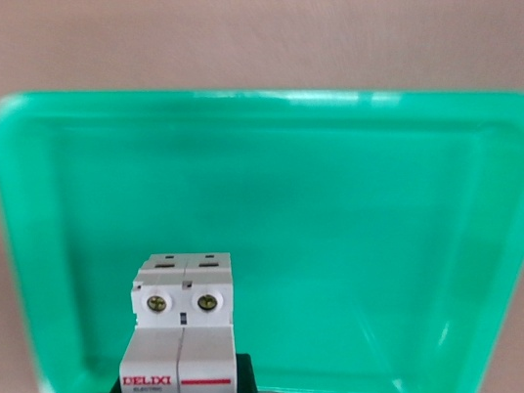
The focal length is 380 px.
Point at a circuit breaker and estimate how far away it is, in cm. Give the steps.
Location: (182, 343)
Edges: (122, 361), (236, 361)
Span in pixels = 236 - 122 = 114 px
True span ≈ 3.6 cm
Distance from the camera = focal length · true span / span in pixels = 380 · 3.6 / 114 = 12.0 cm
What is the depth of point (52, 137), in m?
0.249
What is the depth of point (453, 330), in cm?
27.5
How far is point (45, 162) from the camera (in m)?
0.255
